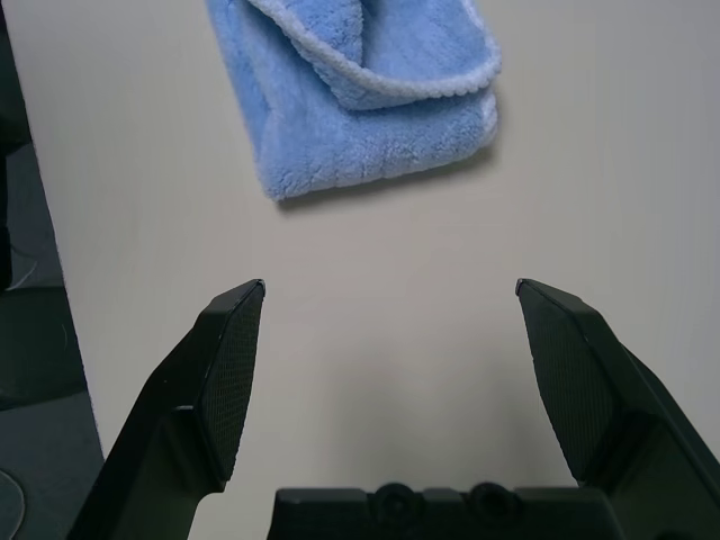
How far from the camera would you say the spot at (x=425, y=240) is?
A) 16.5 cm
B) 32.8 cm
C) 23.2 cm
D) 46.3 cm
C) 23.2 cm

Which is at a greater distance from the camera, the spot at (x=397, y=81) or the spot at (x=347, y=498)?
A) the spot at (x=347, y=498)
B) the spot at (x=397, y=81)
B) the spot at (x=397, y=81)

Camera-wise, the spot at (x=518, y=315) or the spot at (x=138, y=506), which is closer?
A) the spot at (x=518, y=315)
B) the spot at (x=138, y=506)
B) the spot at (x=138, y=506)

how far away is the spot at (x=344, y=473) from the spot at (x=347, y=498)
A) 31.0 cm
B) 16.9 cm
B) 16.9 cm

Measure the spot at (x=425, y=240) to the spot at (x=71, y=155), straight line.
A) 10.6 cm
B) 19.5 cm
B) 19.5 cm

